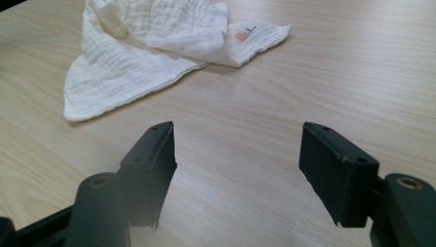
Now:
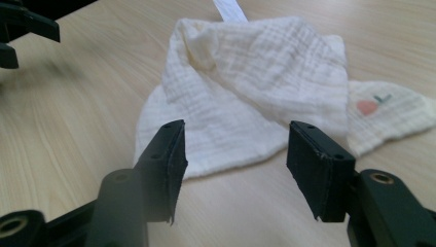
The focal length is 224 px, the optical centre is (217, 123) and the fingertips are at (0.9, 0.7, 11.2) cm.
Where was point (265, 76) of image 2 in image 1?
[166, 27]
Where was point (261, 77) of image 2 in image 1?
[163, 28]
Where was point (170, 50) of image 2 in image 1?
[84, 21]
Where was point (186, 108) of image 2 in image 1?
[106, 63]
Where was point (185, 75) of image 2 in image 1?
[101, 38]
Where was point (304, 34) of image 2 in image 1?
out of view
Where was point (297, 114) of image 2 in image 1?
[192, 44]
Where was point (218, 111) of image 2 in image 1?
[134, 60]
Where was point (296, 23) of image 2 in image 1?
out of view
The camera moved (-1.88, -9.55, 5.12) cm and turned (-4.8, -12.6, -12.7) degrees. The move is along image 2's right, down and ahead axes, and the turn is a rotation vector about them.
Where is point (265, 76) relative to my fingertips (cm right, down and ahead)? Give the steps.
Match in image 1: (166, 27)
Lens distortion: small
Without the rotation = (166, 27) rotated by (4.8, 12.6, 12.7) degrees = (240, 2)
Parallax in y = 2 − 76 = -74 px
Pixels from centre = 2 − 123 = -121 px
Depth = (focal length × move down − pixels from centre × move ahead) / parallax = (224 × (-9.55) − (-121) × 5.12) / (-74) = (-2139.2 − (-619.52)) / (-74) = -1519.68 / (-74) = 20.5 cm
Right of the camera = (x − centre x) × depth / focal length = (265 − 217) × 20.5 / 224 = 4.4 cm
Down from the camera = (y − centre y) × depth / focal length = (76 − 123) × 20.5 / 224 = -4.3 cm
From the fingertips = (right, down, depth) − fingertips = (4.4, -4.3, 20.5) − (0.9, 0.7, 11.2) = (3.5, -5.0, 9.3) cm
Between the fingers? no
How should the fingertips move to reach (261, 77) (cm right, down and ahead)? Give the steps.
Match in image 1: (163, 28)
Lens distortion: small
Without the rotation = (163, 28) rotated by (4.8, 12.6, 12.7) degrees = (236, 3)
Parallax in y = 3 − 77 = -74 px
Pixels from centre = 3 − 123 = -120 px
Depth = (focal length × move down − pixels from centre × move ahead) / parallax = (224 × (-9.55) − (-120) × 5.12) / (-74) = (-2139.2 − (-614.4)) / (-74) = -1524.8 / (-74) = 20.6 cm
Right of the camera = (x − centre x) × depth / focal length = (261 − 217) × 20.6 / 224 = 4.0 cm
Down from the camera = (y − centre y) × depth / focal length = (77 − 123) × 20.6 / 224 = -4.2 cm
From the fingertips = (right, down, depth) − fingertips = (4.0, -4.2, 20.6) − (0.9, 0.7, 11.2) = (3.1, -4.9, 9.4) cm
Between the fingers? no
